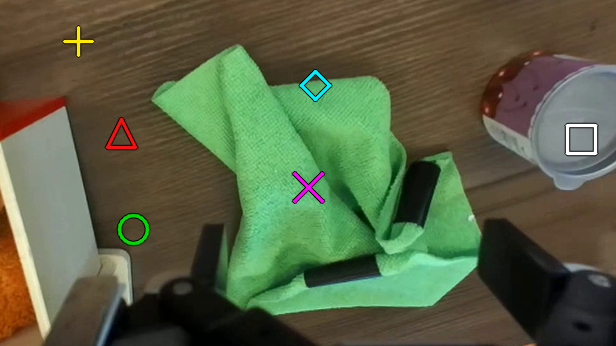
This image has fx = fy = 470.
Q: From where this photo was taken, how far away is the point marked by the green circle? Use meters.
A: 0.322 metres
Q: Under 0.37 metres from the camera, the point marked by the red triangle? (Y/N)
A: Y
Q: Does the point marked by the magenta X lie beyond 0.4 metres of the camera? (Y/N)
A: N
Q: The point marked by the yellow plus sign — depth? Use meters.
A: 0.271 metres
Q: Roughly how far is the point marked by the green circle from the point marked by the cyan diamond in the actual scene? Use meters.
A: 0.162 metres
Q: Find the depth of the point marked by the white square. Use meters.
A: 0.280 metres
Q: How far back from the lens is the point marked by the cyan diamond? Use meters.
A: 0.286 metres
